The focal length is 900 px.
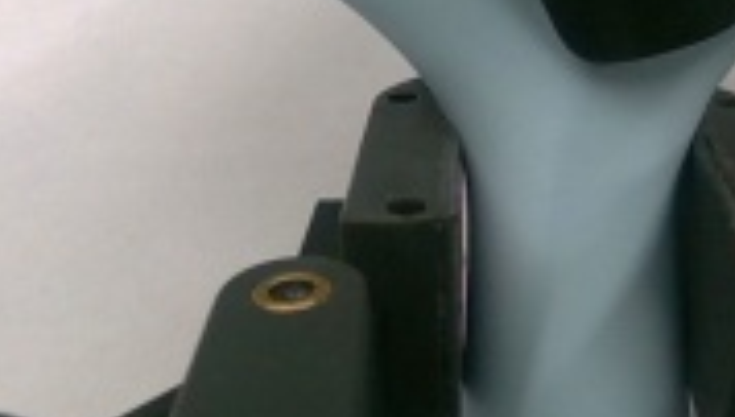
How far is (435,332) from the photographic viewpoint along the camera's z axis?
0.082 metres

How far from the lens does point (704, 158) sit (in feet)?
0.287

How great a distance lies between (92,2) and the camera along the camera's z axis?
0.226 metres

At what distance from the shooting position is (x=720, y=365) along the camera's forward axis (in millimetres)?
80

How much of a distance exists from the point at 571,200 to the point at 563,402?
2.0 cm

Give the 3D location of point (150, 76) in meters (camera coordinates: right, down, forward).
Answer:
(-0.048, -0.030, 0.213)

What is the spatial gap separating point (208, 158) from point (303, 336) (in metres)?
0.131

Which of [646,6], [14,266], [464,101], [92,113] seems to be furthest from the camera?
[92,113]

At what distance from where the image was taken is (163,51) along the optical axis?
8.54 inches

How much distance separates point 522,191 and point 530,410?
2.2cm

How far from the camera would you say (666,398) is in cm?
8.7

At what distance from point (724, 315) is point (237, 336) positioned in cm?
4.4

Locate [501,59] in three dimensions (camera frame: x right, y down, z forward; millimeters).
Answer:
(13, -14, 84)

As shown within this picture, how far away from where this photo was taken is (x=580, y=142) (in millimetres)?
85

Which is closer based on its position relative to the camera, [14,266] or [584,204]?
[584,204]

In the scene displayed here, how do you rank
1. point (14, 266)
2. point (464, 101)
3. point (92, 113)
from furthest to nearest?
point (92, 113) > point (14, 266) > point (464, 101)

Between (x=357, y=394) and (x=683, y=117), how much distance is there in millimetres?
45

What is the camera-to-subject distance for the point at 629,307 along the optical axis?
0.288 ft

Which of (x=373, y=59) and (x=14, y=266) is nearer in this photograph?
(x=14, y=266)

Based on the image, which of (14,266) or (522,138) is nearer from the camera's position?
(522,138)

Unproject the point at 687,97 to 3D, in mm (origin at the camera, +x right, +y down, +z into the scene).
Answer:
(32, -11, 86)

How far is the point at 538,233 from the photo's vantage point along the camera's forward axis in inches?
3.50
